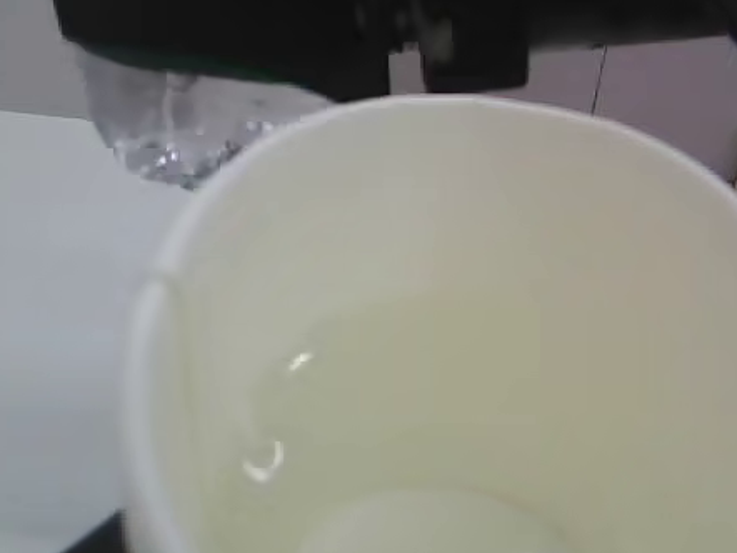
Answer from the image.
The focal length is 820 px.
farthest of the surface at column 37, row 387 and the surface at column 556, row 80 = The surface at column 556, row 80
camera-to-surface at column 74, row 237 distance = 16.1in
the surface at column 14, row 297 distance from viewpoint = 14.5in
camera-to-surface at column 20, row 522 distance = 10.8in
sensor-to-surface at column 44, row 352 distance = 13.4in
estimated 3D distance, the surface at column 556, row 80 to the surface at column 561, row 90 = 1.3in
